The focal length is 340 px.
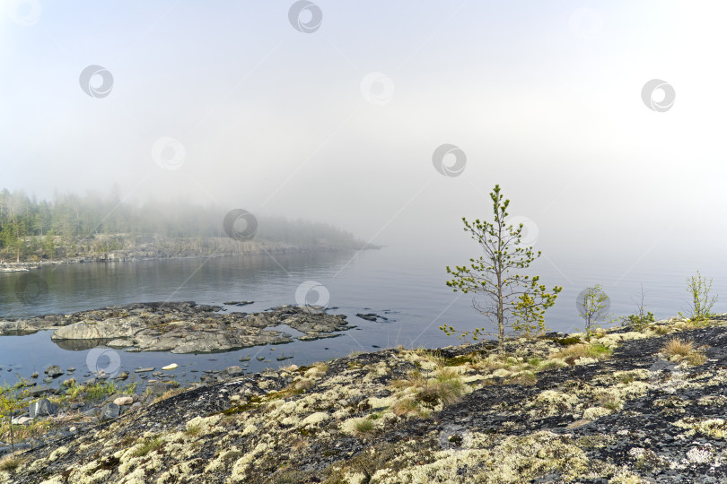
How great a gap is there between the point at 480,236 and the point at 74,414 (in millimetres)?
31085

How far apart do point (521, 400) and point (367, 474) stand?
4.33 meters

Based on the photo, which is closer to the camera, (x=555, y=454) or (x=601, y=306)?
(x=555, y=454)

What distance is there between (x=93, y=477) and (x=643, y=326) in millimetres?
24426

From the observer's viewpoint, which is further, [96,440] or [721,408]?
[96,440]

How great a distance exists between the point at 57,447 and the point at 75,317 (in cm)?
6697

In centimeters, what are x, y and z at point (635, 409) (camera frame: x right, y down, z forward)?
(523, 321, 646)

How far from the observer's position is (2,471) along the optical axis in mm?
11000

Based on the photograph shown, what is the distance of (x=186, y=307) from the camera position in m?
73.4

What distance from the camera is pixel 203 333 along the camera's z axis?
52281 millimetres

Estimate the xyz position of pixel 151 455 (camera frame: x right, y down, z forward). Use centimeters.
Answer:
(-559, 564, 888)

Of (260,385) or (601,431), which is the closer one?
(601,431)

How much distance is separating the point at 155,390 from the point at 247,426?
2718cm

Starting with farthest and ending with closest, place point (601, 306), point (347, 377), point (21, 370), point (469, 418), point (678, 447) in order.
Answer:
point (21, 370)
point (601, 306)
point (347, 377)
point (469, 418)
point (678, 447)

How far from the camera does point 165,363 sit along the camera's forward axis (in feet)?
140

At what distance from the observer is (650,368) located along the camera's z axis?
8.80 m

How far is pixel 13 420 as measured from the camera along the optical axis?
22641 mm

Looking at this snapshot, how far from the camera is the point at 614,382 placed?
8.23 metres

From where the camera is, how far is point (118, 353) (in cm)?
4609

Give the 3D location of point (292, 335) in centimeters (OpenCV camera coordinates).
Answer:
(-1212, 1593, 5722)

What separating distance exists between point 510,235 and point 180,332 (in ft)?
170

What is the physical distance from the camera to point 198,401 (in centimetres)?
1203

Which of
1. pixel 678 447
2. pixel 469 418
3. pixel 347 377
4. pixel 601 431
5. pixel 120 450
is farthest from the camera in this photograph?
pixel 347 377
